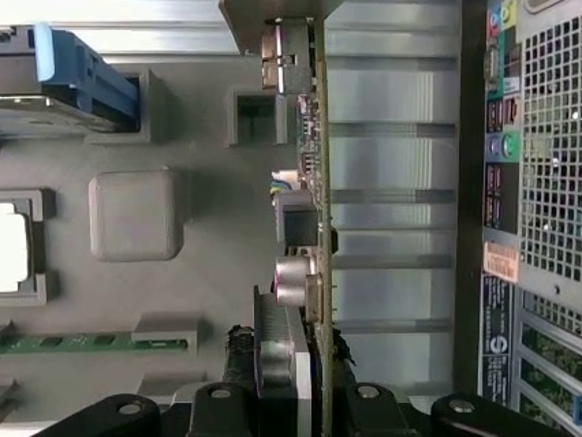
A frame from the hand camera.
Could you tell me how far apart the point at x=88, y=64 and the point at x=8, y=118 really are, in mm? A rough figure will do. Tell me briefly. The estimated distance from the point at x=8, y=118 to the point at x=88, y=64 is 41mm.
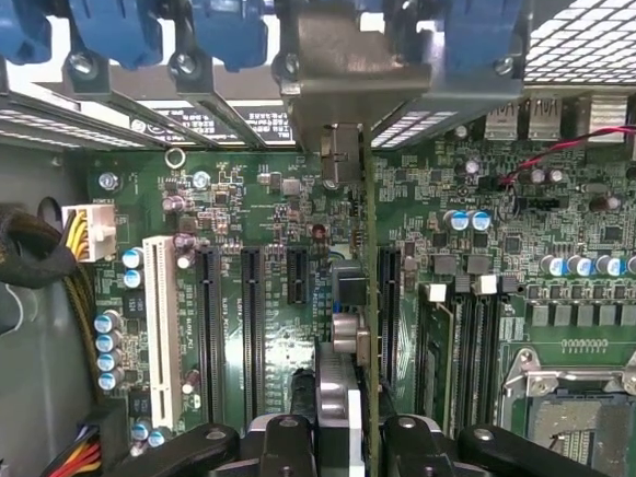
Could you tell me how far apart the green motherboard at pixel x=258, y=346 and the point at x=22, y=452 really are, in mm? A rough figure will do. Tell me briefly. The estimated distance from the point at x=22, y=452 to the green motherboard at pixel x=258, y=346 is 99mm.
